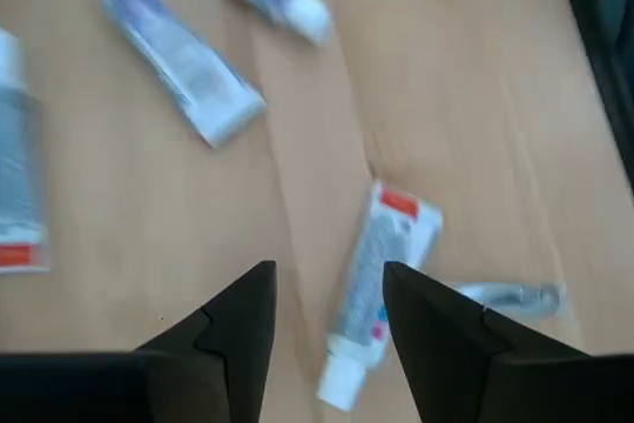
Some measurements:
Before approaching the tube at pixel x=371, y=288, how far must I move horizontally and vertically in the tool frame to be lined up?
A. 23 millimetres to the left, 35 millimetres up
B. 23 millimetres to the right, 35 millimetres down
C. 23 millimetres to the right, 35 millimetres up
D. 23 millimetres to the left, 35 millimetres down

B

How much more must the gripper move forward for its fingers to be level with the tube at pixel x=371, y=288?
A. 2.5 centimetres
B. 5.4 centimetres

B

